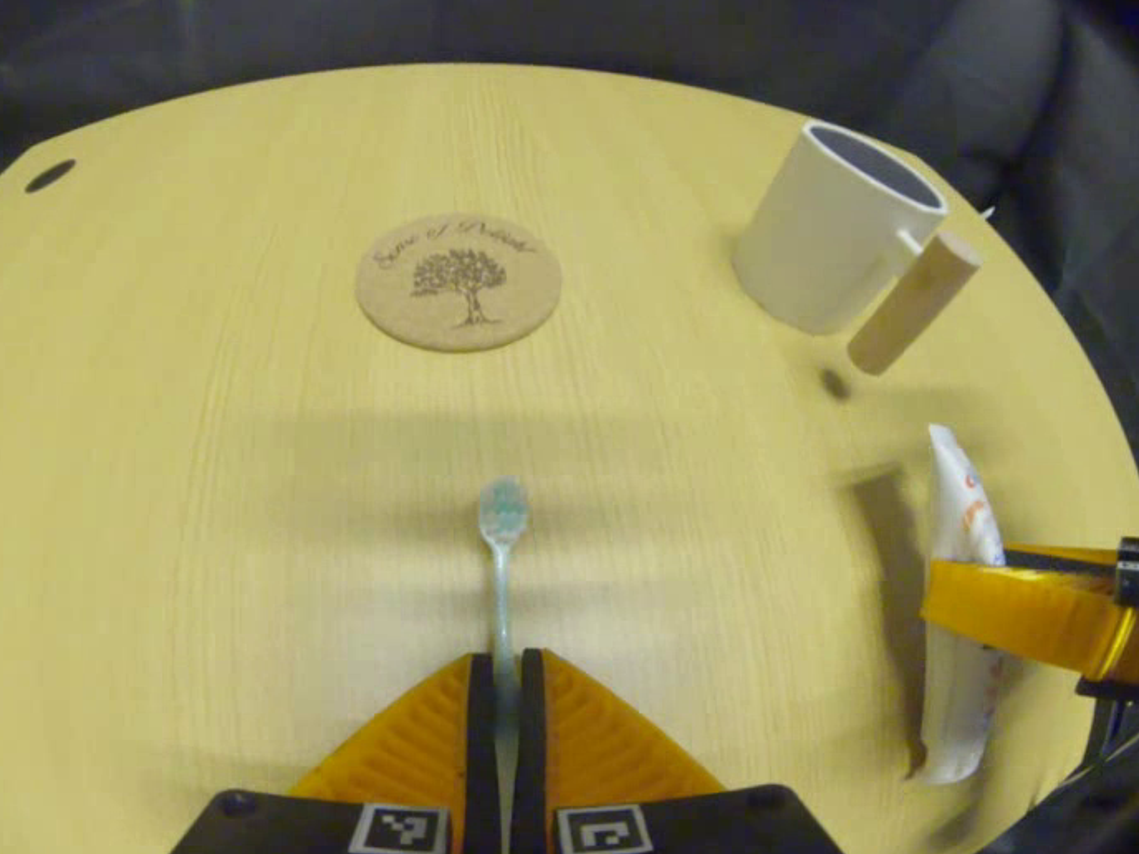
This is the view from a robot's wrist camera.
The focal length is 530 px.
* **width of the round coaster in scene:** 9.4 centimeters
